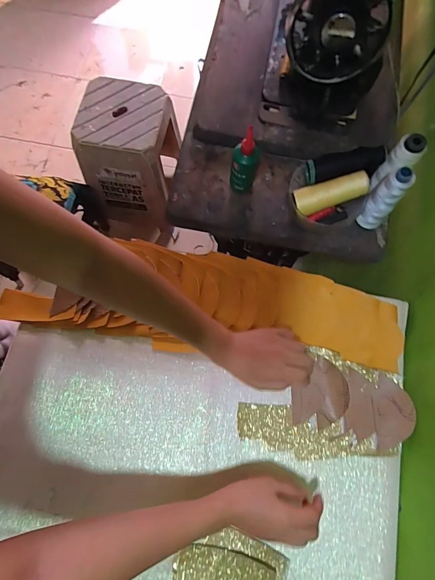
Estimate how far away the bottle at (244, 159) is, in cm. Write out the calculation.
Opposite edges: (249, 126), (242, 193)
True span ≈ 11.2 cm
Span in the image = sqrt((249 - 242)^2 + (193 - 126)^2) = 67 px
Focal length ≈ 320 px
Distance from the camera = focal length * true span / span in the image = 320 * 11.2 / 67 = 53.5 cm
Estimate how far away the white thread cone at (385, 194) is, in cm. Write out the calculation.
Opposite edges: (409, 167), (361, 228)
True span ≈ 11.9 cm
Span in the image = sqrt((409 - 361)^2 + (228 - 167)^2) = 78 px
Distance from the camera = focal length * true span / span in the image = 320 * 11.9 / 78 = 48.8 cm
